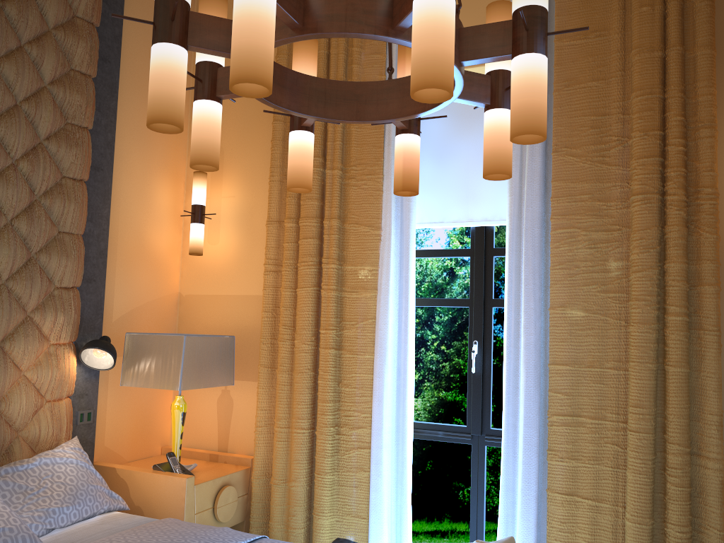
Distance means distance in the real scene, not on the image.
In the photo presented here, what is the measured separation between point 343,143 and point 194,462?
7.06ft

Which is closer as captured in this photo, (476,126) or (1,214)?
(1,214)

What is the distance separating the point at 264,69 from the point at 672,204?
2332 mm

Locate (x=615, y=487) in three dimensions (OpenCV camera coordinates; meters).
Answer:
(1.20, 0.96, 2.97)

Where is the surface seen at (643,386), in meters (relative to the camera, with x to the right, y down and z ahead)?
(1.29, 0.47, 2.88)

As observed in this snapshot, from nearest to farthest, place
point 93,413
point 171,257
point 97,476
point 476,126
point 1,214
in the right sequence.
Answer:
1. point 1,214
2. point 97,476
3. point 93,413
4. point 476,126
5. point 171,257

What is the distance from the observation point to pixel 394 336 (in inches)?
138

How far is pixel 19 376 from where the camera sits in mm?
3057

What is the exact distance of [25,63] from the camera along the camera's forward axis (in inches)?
121

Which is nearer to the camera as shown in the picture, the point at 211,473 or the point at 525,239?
the point at 525,239

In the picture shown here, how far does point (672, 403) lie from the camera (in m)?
2.83

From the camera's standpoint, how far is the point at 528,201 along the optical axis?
323cm

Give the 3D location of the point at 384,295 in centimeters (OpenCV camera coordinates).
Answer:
(13, 6, 349)

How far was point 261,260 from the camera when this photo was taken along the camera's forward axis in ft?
13.2

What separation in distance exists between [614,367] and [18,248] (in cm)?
293

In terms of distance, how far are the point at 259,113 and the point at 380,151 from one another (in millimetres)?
1014

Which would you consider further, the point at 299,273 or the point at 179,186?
the point at 179,186

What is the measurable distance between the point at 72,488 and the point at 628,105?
325 centimetres

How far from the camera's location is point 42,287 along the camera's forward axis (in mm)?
3154

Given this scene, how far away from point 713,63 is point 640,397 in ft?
5.21

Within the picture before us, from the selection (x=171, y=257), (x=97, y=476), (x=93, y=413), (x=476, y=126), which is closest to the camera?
(x=97, y=476)

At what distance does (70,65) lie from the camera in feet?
11.0

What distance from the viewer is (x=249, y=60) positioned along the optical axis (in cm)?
123
